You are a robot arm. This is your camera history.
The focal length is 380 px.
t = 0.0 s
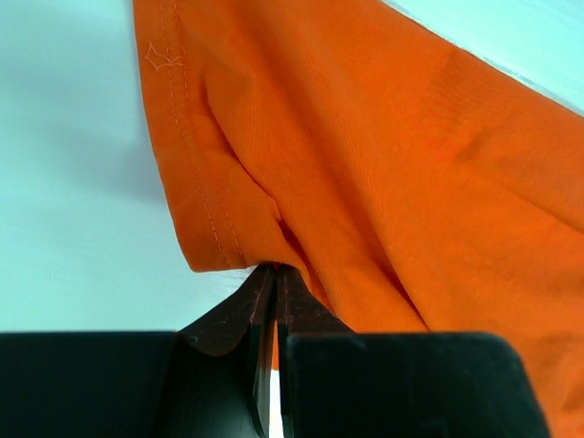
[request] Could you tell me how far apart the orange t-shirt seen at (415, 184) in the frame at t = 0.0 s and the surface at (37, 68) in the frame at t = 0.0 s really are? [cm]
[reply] 16.3 cm.
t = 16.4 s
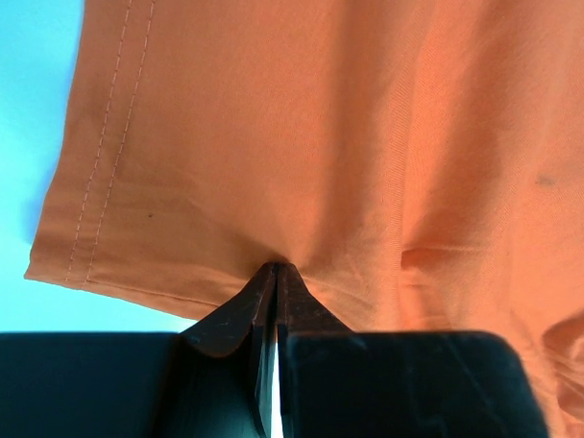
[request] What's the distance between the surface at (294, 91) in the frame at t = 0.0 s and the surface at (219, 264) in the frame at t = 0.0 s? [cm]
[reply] 7.5 cm.
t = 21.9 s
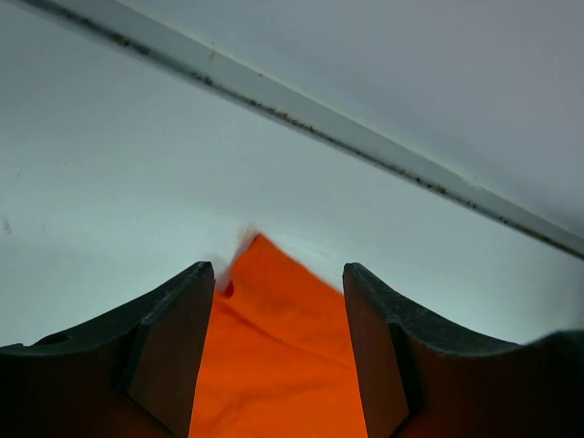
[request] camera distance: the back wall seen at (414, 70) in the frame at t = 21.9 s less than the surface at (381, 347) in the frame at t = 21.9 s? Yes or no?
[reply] No.
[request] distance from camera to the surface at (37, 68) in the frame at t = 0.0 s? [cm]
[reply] 14.7 cm.
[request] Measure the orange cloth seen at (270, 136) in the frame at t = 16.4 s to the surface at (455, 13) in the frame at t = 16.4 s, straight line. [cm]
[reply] 6.4 cm.
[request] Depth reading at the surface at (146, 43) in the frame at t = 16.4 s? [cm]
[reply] 10.3 cm.
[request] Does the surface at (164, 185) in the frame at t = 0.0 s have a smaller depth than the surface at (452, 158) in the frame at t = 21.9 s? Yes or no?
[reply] Yes.
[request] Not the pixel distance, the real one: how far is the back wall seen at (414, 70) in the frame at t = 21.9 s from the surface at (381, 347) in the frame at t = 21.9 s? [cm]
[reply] 23.8 cm.
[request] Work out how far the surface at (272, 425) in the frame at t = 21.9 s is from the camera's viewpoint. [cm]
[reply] 31.5 cm.
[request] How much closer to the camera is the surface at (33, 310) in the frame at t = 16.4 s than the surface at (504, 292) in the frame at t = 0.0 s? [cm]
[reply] 4.2 cm.
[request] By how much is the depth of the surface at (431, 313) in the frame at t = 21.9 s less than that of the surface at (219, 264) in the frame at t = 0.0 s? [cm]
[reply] 6.4 cm.
